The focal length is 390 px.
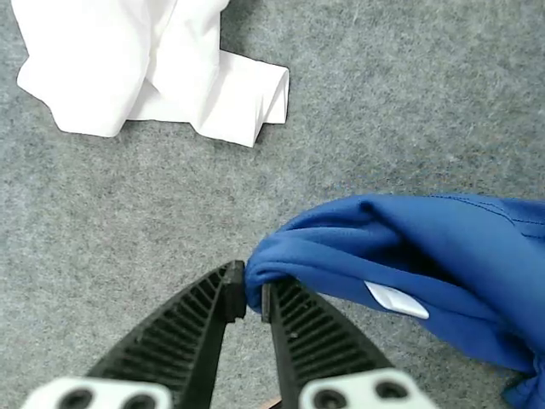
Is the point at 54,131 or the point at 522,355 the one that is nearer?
the point at 522,355

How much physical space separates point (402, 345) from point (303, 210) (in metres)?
0.099

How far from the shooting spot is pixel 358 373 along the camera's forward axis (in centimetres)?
8.0

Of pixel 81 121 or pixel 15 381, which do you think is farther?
pixel 15 381

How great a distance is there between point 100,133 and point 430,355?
225 mm

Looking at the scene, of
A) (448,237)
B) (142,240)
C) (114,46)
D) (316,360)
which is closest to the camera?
(316,360)

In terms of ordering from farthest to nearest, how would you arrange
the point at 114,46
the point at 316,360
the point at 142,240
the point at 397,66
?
the point at 142,240 > the point at 397,66 > the point at 114,46 > the point at 316,360

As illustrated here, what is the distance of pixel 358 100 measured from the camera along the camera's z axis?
0.678ft

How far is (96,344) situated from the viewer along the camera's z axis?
0.245 metres

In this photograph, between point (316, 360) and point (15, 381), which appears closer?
point (316, 360)

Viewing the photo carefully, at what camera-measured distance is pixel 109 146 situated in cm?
22.2

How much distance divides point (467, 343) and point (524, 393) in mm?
68

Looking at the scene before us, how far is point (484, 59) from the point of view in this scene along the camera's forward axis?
199 millimetres

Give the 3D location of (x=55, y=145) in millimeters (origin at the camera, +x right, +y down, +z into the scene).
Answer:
(-119, -32, 224)

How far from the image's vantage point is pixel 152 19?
0.578 ft

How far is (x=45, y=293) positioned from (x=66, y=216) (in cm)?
5.2

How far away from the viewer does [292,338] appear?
0.095m

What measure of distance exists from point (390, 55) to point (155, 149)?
0.137 meters

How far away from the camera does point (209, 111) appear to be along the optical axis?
0.198 metres

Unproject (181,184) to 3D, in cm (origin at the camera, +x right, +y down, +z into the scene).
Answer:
(-4.7, -1.0, 22.2)

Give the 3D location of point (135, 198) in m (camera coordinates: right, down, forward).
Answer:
(-0.074, -0.001, 0.226)

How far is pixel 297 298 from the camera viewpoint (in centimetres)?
11.2

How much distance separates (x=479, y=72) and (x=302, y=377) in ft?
0.616
